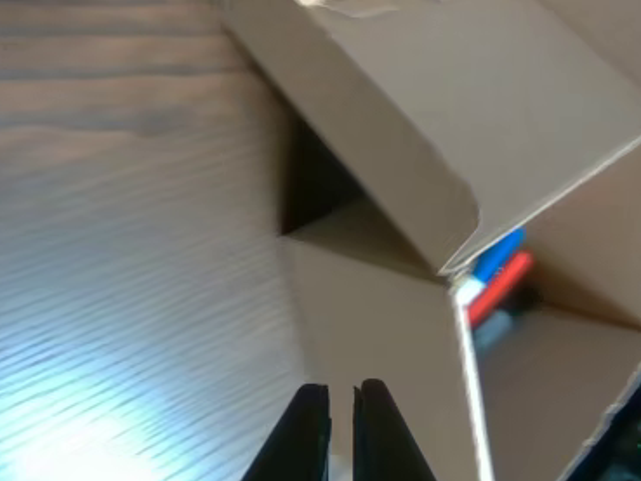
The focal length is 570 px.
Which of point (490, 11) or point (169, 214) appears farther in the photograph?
point (490, 11)

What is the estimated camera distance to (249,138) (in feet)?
0.801

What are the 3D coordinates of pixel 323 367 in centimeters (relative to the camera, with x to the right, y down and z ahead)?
(0.2, 6.3, 28.3)

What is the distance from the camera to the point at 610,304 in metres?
0.356

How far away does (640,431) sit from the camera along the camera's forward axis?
533 millimetres

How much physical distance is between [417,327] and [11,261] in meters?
0.143

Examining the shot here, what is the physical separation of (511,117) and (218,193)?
12.9 cm

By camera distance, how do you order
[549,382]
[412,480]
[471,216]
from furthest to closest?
[549,382], [471,216], [412,480]

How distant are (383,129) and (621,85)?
0.168 meters

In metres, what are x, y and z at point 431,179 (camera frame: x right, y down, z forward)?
(0.035, -0.019, 0.176)

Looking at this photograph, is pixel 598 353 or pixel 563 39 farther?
pixel 598 353

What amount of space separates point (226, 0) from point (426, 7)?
102mm

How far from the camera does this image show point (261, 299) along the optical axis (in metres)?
0.263

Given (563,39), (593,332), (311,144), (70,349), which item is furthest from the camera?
(593,332)

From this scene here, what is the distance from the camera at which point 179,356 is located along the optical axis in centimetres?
24.1

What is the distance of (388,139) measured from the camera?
185mm

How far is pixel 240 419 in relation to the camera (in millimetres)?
267

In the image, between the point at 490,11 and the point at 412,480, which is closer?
the point at 412,480

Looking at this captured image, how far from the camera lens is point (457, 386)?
20.5 centimetres

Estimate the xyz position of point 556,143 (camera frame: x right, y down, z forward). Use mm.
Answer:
(100, -41, 234)

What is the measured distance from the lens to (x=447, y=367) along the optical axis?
204mm

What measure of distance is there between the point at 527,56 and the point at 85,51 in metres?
0.198

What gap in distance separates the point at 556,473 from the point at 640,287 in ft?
0.418
